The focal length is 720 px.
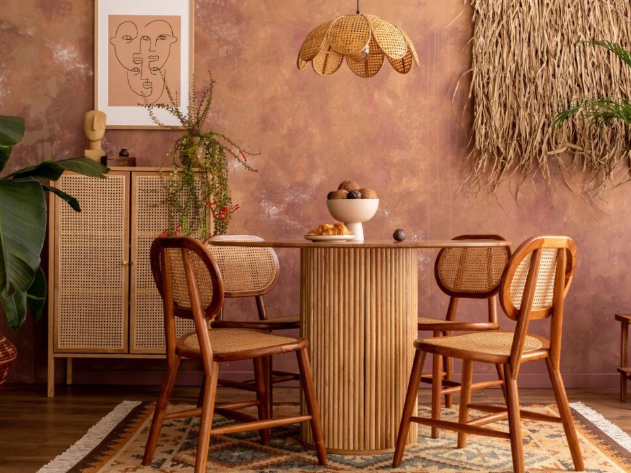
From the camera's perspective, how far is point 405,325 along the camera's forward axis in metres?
2.85

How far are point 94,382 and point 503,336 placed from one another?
8.80 feet

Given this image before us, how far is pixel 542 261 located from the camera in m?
2.54

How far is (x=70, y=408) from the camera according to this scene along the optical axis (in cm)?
377

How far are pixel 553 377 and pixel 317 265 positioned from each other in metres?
0.98

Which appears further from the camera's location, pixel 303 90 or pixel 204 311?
pixel 303 90

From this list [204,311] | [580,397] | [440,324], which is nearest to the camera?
[204,311]

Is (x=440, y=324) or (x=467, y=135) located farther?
(x=467, y=135)

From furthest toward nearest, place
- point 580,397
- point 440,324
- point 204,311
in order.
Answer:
point 580,397 → point 440,324 → point 204,311

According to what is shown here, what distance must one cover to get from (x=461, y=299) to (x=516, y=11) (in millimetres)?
1736

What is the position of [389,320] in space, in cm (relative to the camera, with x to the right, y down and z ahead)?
(29, 33, 282)

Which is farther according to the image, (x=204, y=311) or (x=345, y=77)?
(x=345, y=77)

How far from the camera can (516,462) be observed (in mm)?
2367

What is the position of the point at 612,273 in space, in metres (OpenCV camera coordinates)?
(1.78, 0.22, 4.26)

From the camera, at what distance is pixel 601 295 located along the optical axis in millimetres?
4267

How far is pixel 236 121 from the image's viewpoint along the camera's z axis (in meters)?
4.37

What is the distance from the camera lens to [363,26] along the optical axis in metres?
2.92

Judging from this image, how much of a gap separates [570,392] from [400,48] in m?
2.32

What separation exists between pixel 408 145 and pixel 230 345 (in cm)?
213

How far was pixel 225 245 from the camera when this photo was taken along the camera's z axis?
2.83 m

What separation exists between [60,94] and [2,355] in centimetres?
178

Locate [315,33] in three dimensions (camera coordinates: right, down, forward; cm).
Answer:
(0, -85, 304)

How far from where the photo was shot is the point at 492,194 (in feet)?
14.1
